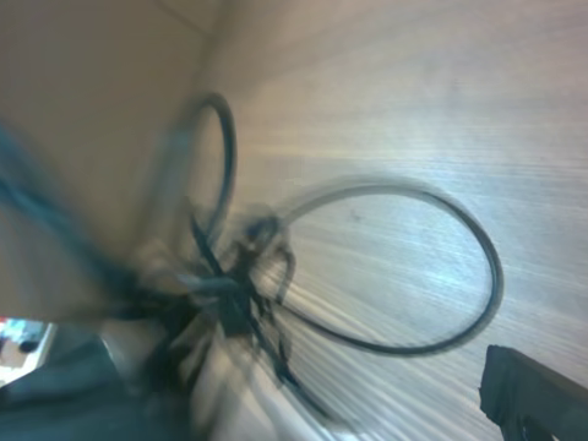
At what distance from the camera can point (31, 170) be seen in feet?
2.391

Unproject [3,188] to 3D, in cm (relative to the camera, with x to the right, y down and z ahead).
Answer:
(-51.8, -5.8, 71.1)

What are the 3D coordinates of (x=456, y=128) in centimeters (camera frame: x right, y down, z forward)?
(12.9, -7.3, 31.2)

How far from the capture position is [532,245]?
0.243 m

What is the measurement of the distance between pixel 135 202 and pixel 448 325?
0.719 m

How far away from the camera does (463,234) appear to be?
281mm

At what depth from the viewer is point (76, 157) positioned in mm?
763

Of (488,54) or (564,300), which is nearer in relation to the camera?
(564,300)

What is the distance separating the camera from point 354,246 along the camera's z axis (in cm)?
35.7

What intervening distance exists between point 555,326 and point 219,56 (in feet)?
2.423

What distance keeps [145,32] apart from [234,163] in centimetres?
41.3

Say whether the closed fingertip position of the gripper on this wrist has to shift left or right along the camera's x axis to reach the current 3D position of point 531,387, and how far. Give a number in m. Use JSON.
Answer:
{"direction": "right", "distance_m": 0.046}

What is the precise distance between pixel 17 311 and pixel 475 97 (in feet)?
2.761

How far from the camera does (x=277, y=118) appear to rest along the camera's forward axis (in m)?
0.534

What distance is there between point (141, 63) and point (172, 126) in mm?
135

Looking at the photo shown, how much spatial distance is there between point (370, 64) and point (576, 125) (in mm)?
224

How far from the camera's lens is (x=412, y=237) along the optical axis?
31.3 cm

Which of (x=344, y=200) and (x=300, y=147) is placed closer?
(x=344, y=200)

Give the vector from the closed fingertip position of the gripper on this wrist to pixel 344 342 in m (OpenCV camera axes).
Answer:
(0.042, 0.068, 0.239)

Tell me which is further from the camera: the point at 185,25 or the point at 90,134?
the point at 185,25

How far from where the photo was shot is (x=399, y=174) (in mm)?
342

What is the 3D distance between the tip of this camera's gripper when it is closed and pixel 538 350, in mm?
194

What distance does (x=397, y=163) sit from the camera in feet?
1.143

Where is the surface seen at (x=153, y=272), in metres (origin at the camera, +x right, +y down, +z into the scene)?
(-0.247, 0.092, 0.704)

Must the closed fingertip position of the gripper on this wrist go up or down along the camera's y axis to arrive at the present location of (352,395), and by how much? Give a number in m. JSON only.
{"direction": "down", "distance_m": 0.103}

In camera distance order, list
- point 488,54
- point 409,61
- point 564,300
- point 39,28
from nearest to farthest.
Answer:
point 564,300 < point 488,54 < point 409,61 < point 39,28

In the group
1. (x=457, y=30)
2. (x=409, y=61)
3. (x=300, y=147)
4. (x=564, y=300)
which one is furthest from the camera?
(x=300, y=147)
